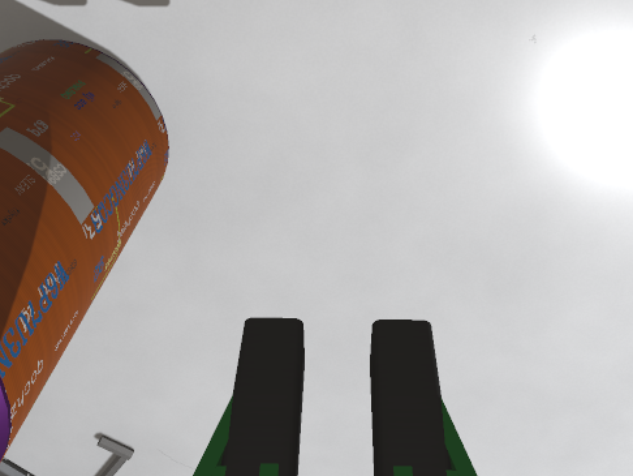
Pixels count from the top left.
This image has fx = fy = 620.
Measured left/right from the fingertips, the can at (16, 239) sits 6 cm to the left.
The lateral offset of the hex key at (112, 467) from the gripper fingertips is 10 cm to the left.
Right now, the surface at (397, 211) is 12 cm from the gripper tips.
